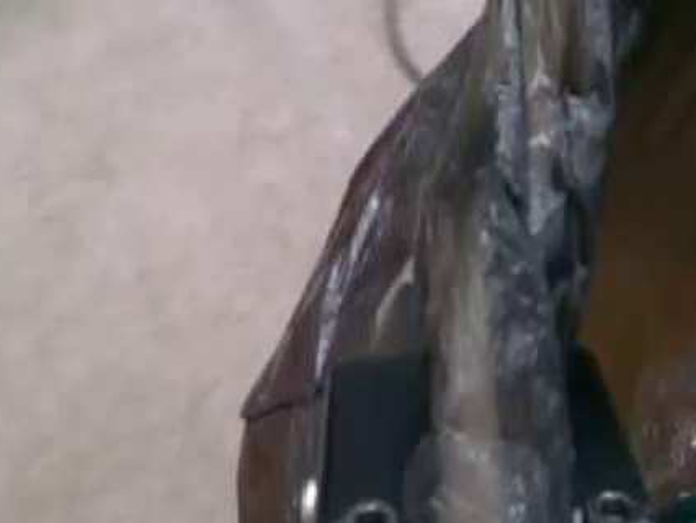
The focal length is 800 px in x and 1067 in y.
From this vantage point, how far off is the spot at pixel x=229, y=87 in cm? 94.5 cm
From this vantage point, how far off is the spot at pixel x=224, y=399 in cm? 68.1 cm
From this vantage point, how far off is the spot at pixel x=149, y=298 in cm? 76.2 cm
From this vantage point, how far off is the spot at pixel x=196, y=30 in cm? 102.4 cm
